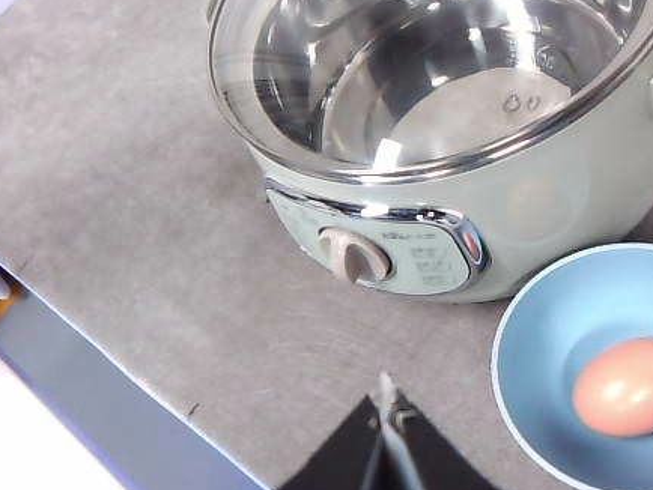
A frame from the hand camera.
Input: What's the camera depth reading for point <319, 101> (cm)? Roughly is fine.
Output: 42 centimetres.
Input: Give me the range from the camera to point <492, 102>. (Unit: cm) Roughly is fine.
Output: 43 centimetres from the camera.
Input: distance camera point <337, 110>
(Unit: cm) Roughly is fine.
Output: The camera is 43 centimetres from point <337, 110>.
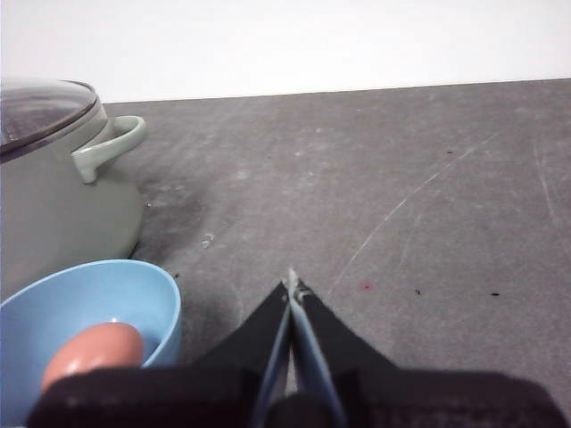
Input: What's the camera depth reading for point <532, 349> (cm)? Roughly is fine.
Output: 25 centimetres.
Input: Give me the range from the camera to point <207, 93>. (Unit: cm) Roughly is fine.
Output: 80 centimetres from the camera.
Input: distance camera point <356, 344>
(Unit: cm) Roughly is fine.
Output: The camera is 9 centimetres from point <356, 344>.
